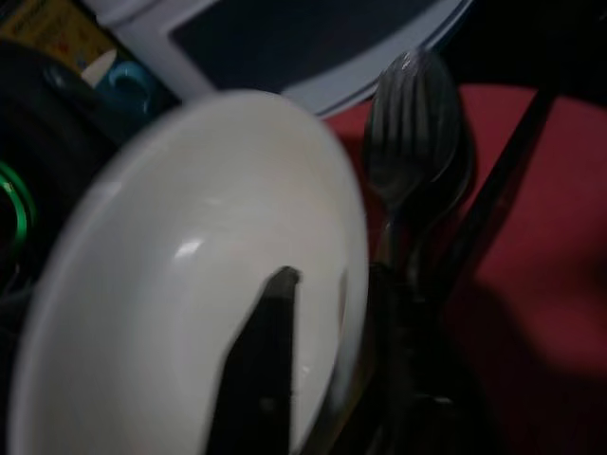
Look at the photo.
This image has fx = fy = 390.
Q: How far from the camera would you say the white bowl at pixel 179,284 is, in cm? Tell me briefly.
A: Approximately 16.7 cm.
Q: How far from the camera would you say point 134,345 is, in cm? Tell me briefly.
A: Approximately 15.7 cm.
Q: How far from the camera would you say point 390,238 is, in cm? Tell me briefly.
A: Approximately 13.3 cm.
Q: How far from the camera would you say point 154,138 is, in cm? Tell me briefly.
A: Approximately 16.3 cm.
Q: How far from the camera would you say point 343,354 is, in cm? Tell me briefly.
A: Approximately 8.5 cm.
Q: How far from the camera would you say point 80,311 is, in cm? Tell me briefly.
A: Approximately 15.4 cm.
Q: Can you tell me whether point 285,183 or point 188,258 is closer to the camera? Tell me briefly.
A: Closer: point 285,183
